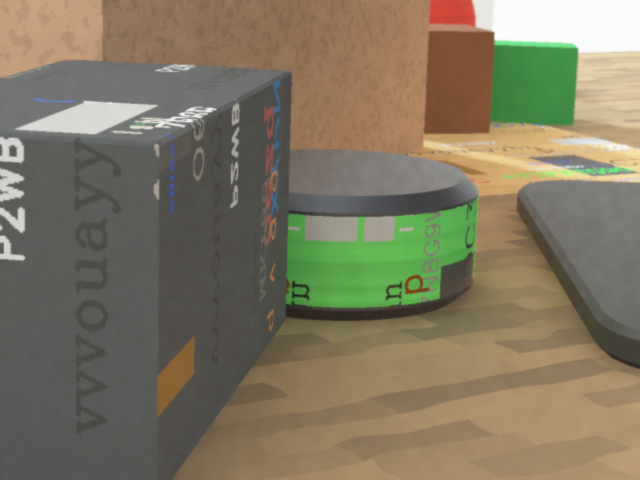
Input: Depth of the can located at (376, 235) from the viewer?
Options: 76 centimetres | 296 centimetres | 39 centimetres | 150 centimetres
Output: 39 centimetres
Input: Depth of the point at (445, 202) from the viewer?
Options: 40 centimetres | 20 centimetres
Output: 40 centimetres
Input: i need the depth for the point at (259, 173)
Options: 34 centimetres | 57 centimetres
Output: 34 centimetres
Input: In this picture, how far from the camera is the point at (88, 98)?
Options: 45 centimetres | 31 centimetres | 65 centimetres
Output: 31 centimetres
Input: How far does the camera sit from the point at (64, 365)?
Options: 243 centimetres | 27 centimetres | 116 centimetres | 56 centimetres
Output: 27 centimetres
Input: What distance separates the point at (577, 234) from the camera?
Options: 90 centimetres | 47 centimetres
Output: 47 centimetres
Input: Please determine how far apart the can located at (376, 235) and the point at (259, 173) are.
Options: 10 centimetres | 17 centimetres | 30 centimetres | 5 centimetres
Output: 5 centimetres
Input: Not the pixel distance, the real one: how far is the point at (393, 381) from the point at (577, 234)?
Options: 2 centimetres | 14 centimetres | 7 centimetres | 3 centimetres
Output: 14 centimetres
